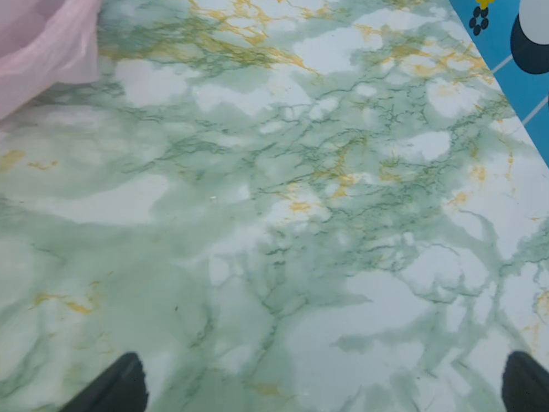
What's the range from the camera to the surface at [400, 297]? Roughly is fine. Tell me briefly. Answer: About 221 mm from the camera.
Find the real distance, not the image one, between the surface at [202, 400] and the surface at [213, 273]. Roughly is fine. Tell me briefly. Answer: Somewhere around 55 mm.
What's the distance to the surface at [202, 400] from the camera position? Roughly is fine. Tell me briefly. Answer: Depth: 183 mm.
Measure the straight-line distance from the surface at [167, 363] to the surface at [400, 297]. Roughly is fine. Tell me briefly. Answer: Looks like 129 mm.
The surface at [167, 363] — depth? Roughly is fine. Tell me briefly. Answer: 187 mm from the camera.
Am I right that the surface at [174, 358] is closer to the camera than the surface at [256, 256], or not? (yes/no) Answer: yes
